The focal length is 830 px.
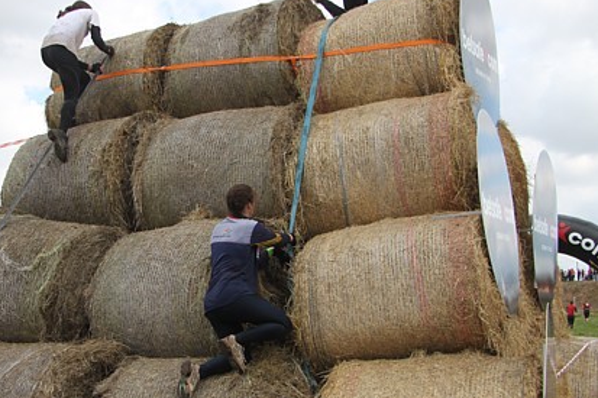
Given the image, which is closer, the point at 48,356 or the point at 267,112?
the point at 48,356

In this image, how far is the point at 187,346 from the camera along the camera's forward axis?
5.92m

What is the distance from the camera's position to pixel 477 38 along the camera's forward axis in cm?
679

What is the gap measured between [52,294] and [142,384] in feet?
4.17

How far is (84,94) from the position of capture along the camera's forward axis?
7.98 m

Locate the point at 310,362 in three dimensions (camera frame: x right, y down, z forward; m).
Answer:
(0.08, 1.12, 5.64)

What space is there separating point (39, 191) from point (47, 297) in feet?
5.37

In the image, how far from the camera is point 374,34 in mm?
6739

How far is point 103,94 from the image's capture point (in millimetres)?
7953

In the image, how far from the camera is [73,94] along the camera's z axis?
7.79m

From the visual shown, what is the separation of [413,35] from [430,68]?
30cm

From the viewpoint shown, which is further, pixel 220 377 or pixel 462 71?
pixel 462 71

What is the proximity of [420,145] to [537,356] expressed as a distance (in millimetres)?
1637

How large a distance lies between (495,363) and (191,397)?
1880mm

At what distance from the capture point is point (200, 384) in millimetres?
5292

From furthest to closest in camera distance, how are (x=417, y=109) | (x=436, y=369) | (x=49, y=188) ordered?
(x=49, y=188), (x=417, y=109), (x=436, y=369)

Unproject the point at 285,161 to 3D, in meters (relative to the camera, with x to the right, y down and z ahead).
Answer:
(-0.10, -0.29, 6.46)

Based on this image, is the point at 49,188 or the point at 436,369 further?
the point at 49,188

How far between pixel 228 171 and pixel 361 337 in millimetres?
1904

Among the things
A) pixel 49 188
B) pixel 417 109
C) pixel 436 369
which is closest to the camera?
pixel 436 369

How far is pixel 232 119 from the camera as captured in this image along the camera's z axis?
22.8 feet

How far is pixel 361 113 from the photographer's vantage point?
6.42 m

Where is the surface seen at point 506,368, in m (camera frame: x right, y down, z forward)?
(1.21, 0.99, 4.92)
